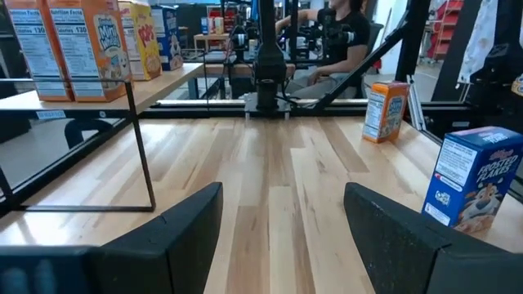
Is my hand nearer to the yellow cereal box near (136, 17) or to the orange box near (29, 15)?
the orange box
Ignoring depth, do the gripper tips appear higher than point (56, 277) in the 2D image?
yes
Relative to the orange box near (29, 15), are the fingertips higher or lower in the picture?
lower
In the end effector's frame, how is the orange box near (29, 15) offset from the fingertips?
left by 270 mm, up by 96 mm, forward by 227 mm
